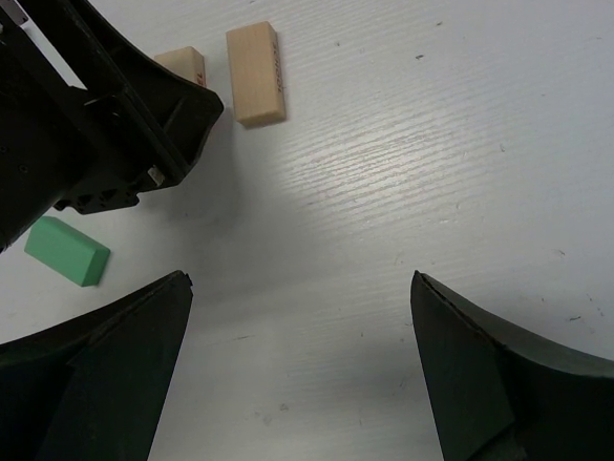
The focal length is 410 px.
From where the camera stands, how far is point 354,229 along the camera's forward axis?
0.254m

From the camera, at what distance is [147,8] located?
300 millimetres

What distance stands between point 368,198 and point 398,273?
4.9 centimetres

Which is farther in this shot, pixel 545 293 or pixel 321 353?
pixel 321 353

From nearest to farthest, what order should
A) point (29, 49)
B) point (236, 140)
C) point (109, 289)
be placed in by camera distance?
point (29, 49), point (236, 140), point (109, 289)

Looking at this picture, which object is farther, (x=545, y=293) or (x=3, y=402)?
(x=545, y=293)

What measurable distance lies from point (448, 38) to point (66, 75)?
0.280 meters

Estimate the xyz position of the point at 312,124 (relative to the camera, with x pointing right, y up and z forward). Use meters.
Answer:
(0.003, 0.067, 0.263)

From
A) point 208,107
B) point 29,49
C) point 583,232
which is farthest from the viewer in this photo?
point 208,107

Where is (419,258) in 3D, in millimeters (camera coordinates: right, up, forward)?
(67, -17, 243)

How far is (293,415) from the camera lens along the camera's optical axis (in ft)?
0.862

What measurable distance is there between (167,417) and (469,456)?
0.252m

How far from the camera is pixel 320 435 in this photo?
0.258 m

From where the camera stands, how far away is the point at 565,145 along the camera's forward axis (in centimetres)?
22.1

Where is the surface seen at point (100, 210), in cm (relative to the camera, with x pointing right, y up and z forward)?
(-11.1, 1.1, 22.3)

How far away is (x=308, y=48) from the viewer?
0.869ft

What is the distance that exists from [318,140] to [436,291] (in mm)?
162

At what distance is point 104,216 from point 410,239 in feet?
0.727

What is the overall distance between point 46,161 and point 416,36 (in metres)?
0.208

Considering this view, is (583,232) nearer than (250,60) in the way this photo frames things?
Yes

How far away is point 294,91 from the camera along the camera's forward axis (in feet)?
0.876

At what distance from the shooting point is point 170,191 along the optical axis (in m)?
0.291

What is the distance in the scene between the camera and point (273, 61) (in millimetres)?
257
